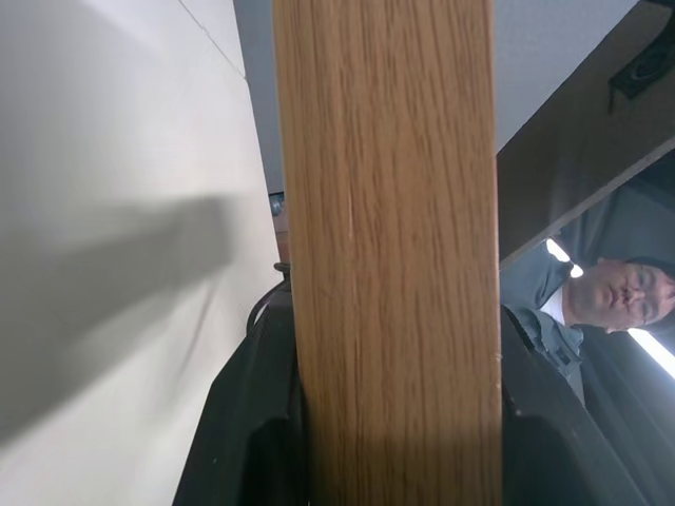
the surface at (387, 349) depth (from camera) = 5.6 centimeters.
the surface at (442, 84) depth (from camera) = 5.5 centimeters.
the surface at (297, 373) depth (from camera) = 6.3 centimeters.
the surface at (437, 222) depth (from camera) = 5.5 centimeters.
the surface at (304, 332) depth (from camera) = 5.8 centimeters.
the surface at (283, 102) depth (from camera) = 5.8 centimeters.
